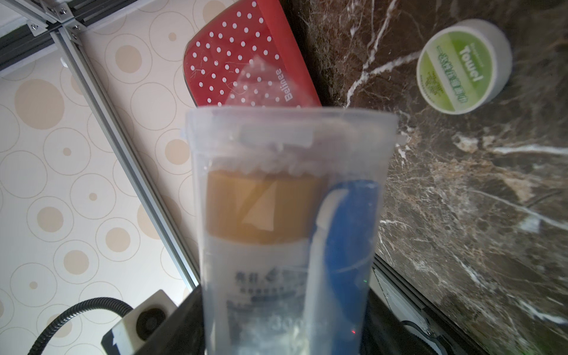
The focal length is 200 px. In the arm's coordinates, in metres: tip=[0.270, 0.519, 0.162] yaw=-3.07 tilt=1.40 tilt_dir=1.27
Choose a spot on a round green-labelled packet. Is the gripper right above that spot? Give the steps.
Round green-labelled packet: at (460, 65)
Going straight down, the gripper lands at: (566, 148)
Offset right in the image ≈ -0.054 m
Offset up in the image ≈ -0.020 m, ignoring height (the point only appears above the landing spot because of the viewpoint)
Image right, in the arm's axes = (cos(yaw), sin(yaw)) = (cos(-3.07), sin(-3.07)) = (-0.997, -0.072)
Image up, in the arm's axes = (-sin(yaw), cos(yaw)) = (0.072, -0.997)
Move = offset right · image right + offset up · image up = -0.054 · (-0.997, -0.072) + (-0.020) · (0.072, -0.997) = (0.052, 0.024) m
New position = tip + move = (0.270, 0.519) + (0.052, 0.024) = (0.322, 0.543) m
Length of the move = √(0.052² + 0.024²) = 0.057 m
Lined up (within 0.02 m)? 0.057 ≥ 0.02, so no
